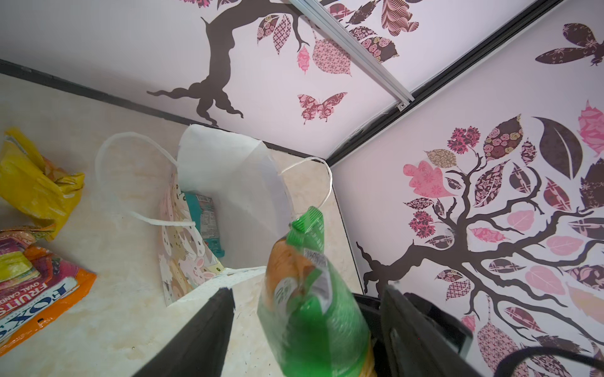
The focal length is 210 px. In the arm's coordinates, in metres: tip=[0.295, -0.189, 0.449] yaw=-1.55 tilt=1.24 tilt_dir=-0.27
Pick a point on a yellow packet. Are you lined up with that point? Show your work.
Yellow packet: pixel (55, 200)
Where the gripper would land if lowered vertically: (289, 304)
Offset right in the picture ≈ -0.185 m
Offset up in the picture ≈ 0.162 m
Picture right, in the arm's axes = (cos(yaw), sin(yaw)) = (cos(-1.55), sin(-1.55)) = (0.021, -1.000)
Picture up, in the arm's axes = (-sin(yaw), cos(yaw)) = (1.000, 0.021)
Move = offset right * picture right + offset up * picture up = -0.185 * (0.021, -1.000) + 0.162 * (1.000, 0.021) = (0.158, 0.188) m
Goal = tip + move = (0.295, -0.189) + (0.158, 0.188) = (0.453, -0.001) m
Length of the move = sqrt(0.158^2 + 0.188^2) = 0.246 m
Lined up (within 0.02 m)? 0.246 >= 0.02, so no
